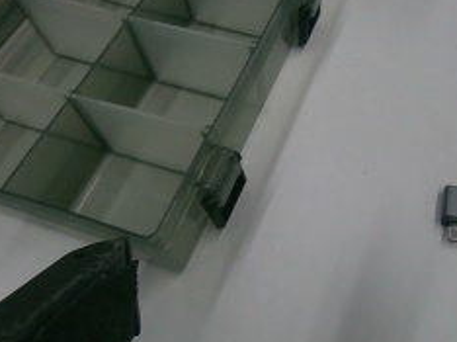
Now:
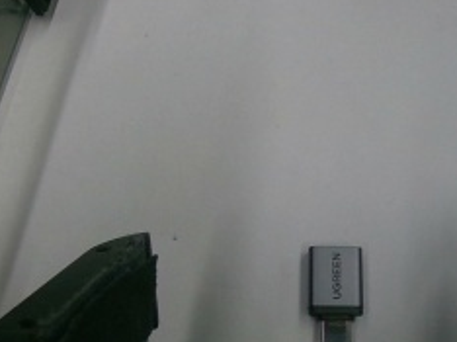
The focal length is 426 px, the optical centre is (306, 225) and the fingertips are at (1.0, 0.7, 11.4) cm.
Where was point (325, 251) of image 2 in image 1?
[455, 188]
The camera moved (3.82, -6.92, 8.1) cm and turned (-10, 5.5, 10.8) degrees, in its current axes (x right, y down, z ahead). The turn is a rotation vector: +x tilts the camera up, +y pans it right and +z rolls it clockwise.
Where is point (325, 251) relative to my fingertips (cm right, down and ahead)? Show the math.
Same point in image 1: (455, 188)
Lens distortion: small
With the camera's turn undone = (455, 188) rotated by (10, -5.5, -10.8) degrees = (399, 90)
Shift in y = 90 − 251 = -161 px
Pixels from centre = 90 − 225 = -135 px
Depth = (focal length × move down − pixels from centre × move ahead) ÷ shift = (426 × (-6.92) − (-135) × 8.1) ÷ (-161) = (-2947.92 − (-1093.5)) ÷ (-161) = -1854.42 ÷ (-161) = 11.5 cm
Right of the camera = (x − centre x) × depth ÷ focal length = (325 − 306) × 11.5 ÷ 426 = 0.5 cm
Down from the camera = (y − centre y) × depth ÷ focal length = (251 − 225) × 11.5 ÷ 426 = 0.7 cm
Offset = (right, down, depth) − fingertips = (0.5, 0.7, 11.5) − (1.0, 0.7, 11.4) = (-0.5, 0.0, 0.1) cm
Would the fingertips close on that exact spot? yes
